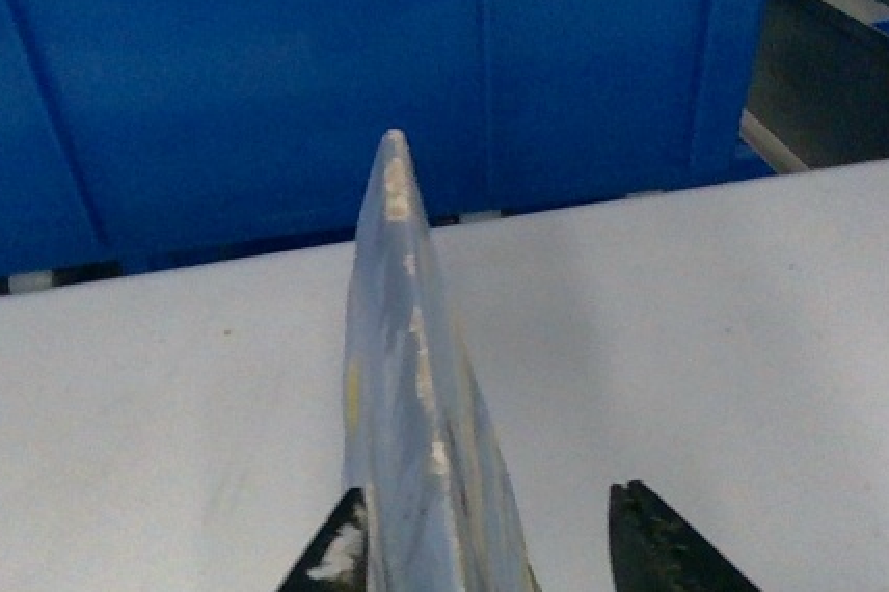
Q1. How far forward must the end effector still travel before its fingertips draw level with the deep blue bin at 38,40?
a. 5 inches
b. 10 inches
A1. b.

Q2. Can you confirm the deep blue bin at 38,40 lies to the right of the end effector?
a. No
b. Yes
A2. a.

